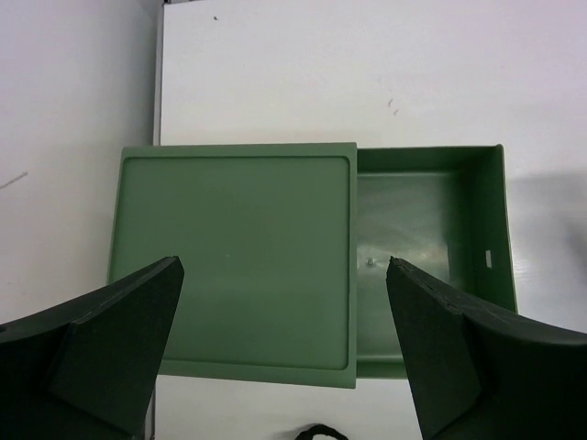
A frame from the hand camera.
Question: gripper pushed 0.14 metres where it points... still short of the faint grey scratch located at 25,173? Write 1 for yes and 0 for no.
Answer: 1

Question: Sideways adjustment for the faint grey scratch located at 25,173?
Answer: left: 0.301 metres

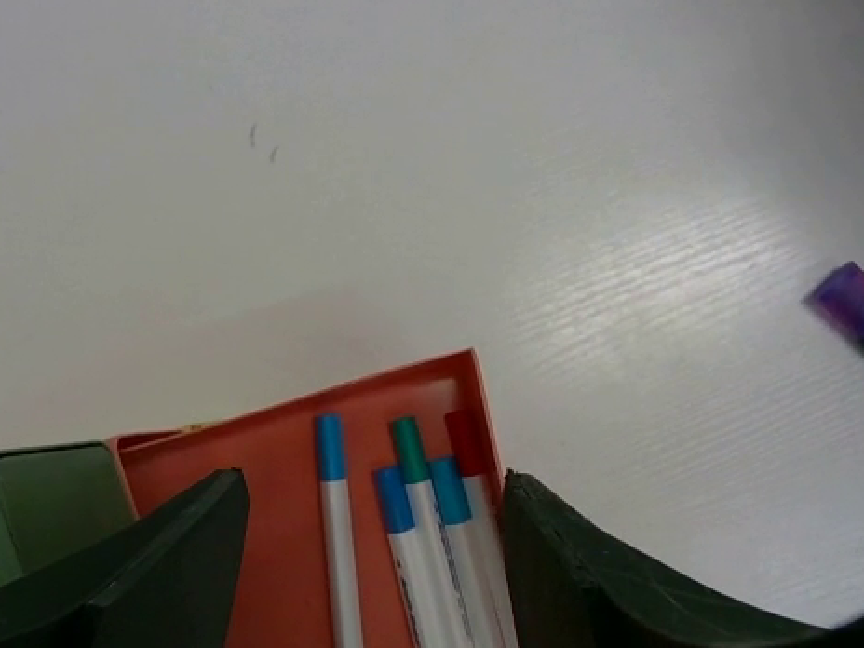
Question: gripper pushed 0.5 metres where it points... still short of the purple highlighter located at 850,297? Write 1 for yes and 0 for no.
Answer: 0

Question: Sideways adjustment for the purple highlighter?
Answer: right: 0.238 metres

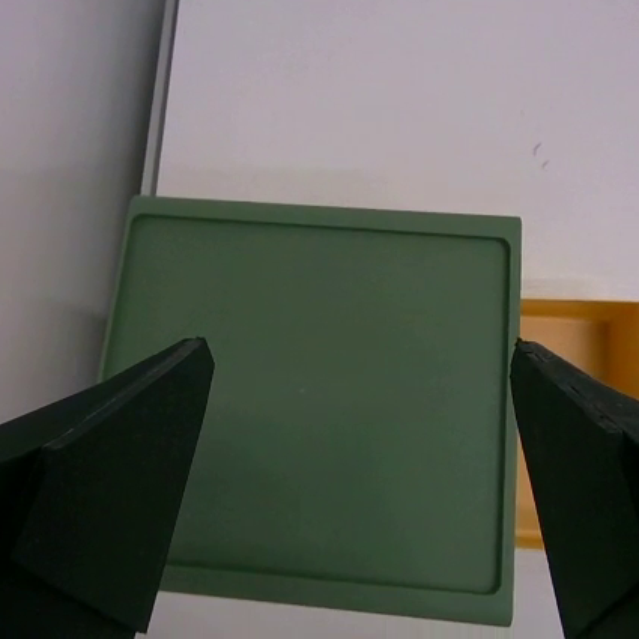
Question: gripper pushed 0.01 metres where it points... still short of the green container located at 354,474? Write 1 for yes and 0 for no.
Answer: 1

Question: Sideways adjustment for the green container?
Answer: left: 0.006 metres

